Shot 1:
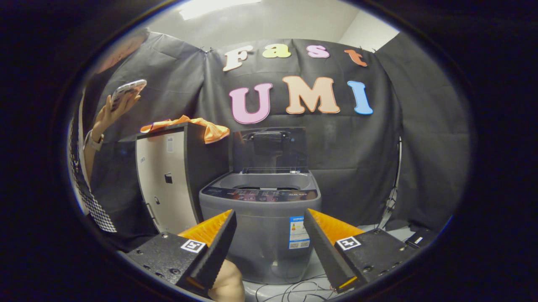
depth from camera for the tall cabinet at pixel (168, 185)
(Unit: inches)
13.2 inches.
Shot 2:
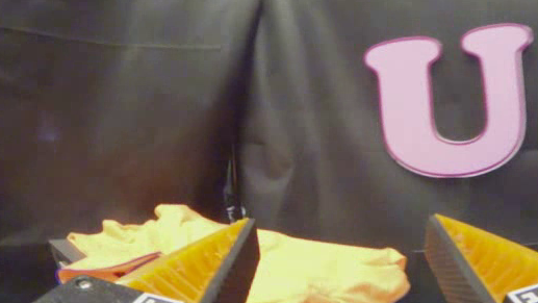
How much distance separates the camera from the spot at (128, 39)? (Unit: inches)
21.4 inches.
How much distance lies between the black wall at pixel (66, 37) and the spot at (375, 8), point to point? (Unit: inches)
22.5 inches.
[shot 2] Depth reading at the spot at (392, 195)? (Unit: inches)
24.0 inches.
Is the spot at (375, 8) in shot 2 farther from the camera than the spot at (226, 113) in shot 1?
Nope.
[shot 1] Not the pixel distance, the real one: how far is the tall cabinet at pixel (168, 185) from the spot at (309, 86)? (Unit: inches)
35.9 inches.
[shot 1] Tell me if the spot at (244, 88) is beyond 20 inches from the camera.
Yep.
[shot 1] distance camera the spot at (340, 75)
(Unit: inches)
27.5 inches.
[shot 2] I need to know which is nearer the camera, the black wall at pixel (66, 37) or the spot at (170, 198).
The black wall at pixel (66, 37).
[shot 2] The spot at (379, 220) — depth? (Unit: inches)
24.9 inches.
